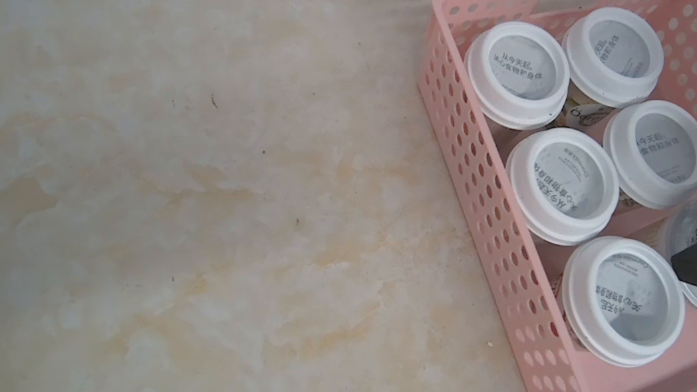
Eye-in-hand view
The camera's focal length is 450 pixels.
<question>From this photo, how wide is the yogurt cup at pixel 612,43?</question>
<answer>about 6.4 cm</answer>
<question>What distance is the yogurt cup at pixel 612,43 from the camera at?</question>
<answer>about 31.7 cm</answer>
